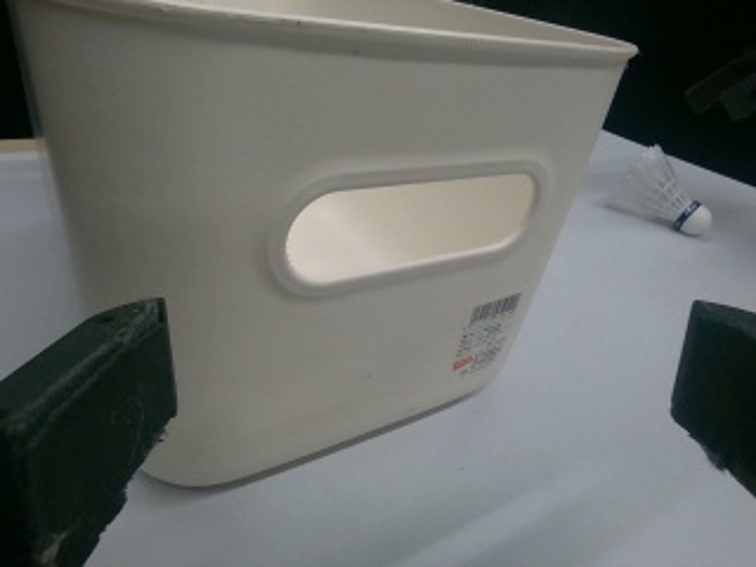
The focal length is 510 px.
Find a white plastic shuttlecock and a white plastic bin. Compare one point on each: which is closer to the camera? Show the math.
White plastic shuttlecock: at (650, 194), depth: about 45.5 cm
White plastic bin: at (320, 152), depth: about 12.8 cm
Comparison: 12.8 < 45.5
Closer: white plastic bin
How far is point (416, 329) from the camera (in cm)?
18.8
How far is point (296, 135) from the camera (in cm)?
12.3
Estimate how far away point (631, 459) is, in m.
0.222
